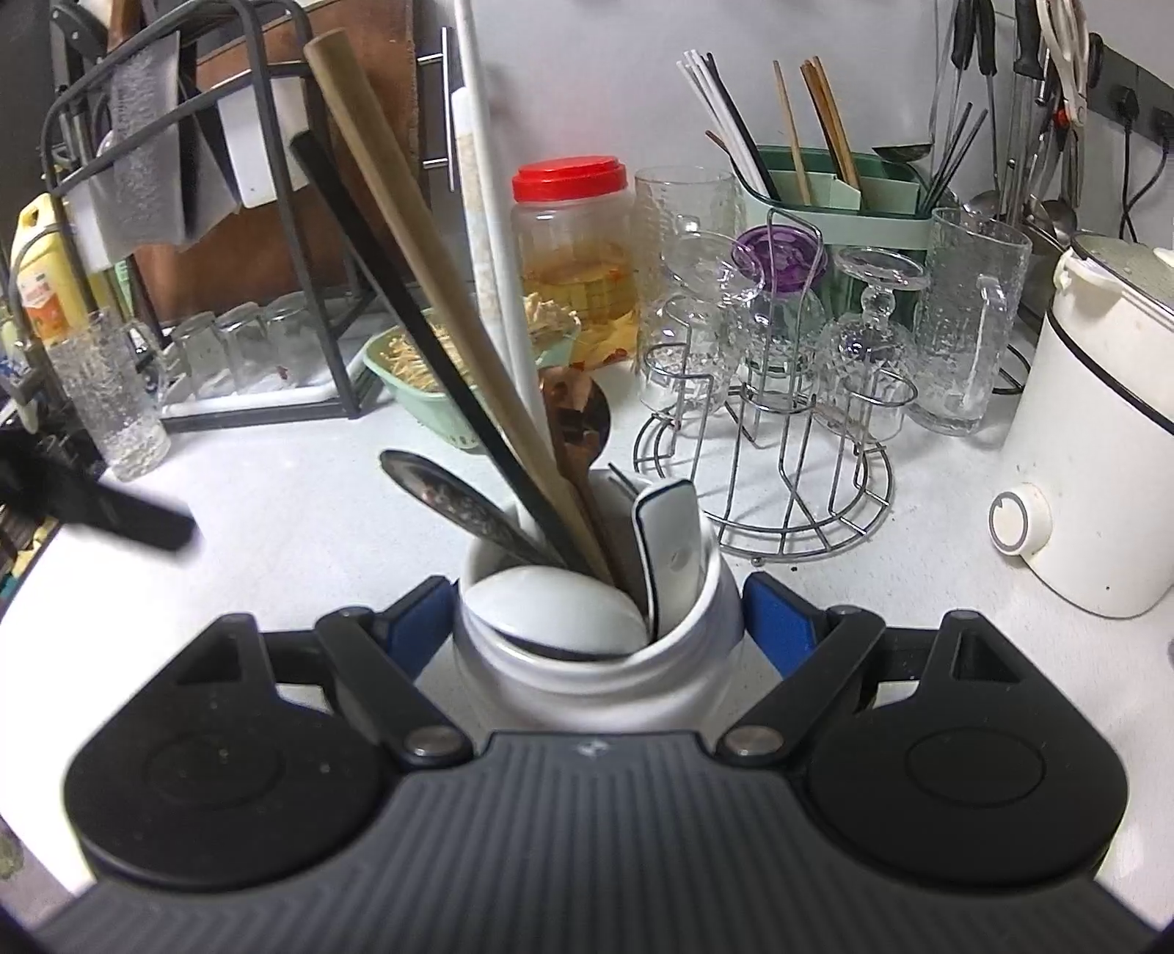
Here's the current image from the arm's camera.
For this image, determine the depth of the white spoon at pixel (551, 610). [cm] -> 10.7 centimetres
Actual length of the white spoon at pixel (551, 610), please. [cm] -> 3.8 centimetres
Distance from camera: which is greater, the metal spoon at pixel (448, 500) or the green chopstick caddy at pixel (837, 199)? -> The green chopstick caddy
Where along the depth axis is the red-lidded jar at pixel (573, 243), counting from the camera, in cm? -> 39.8 centimetres
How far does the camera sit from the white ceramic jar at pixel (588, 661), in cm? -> 10.3 centimetres
